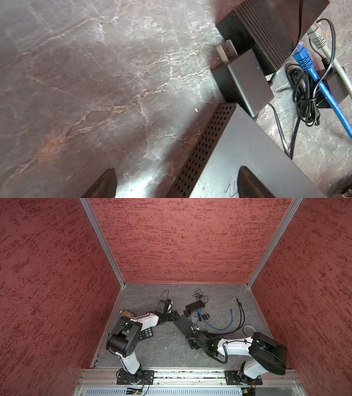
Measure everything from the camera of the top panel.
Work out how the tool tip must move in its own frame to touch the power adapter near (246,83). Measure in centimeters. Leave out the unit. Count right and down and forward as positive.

+6.1, -2.3, +6.4

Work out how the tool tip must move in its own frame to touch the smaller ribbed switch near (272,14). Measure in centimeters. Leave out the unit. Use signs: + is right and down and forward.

+9.7, -6.9, +11.3

